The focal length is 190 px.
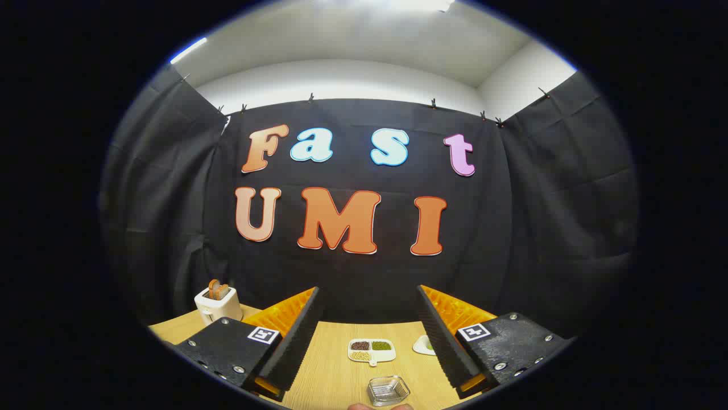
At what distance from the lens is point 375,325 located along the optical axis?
0.66 meters

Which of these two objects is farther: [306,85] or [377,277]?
[306,85]

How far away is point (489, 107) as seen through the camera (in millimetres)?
1183

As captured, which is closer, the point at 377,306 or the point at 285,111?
the point at 377,306

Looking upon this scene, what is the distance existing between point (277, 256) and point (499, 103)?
2.18 m

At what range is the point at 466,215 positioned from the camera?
0.84 meters

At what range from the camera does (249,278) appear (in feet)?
2.58

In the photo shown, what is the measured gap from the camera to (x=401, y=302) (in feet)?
2.54

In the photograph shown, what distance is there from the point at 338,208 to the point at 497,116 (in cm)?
163.5

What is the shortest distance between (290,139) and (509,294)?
157.4 centimetres

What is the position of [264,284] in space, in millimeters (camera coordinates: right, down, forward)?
(-532, 422, 782)

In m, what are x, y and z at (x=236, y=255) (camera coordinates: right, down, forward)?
(-0.709, 0.265, 0.797)

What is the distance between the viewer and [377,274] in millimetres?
788

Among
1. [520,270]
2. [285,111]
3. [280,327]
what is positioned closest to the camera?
[280,327]

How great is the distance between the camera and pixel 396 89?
3.402 feet

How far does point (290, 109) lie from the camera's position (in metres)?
0.89

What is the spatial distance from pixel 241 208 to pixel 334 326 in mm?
790
